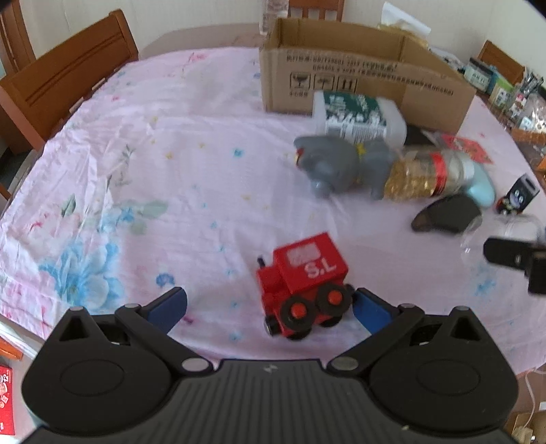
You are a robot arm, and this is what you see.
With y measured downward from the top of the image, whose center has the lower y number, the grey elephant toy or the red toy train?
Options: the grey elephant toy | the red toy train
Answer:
the grey elephant toy
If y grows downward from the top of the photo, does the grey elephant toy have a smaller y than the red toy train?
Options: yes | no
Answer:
yes
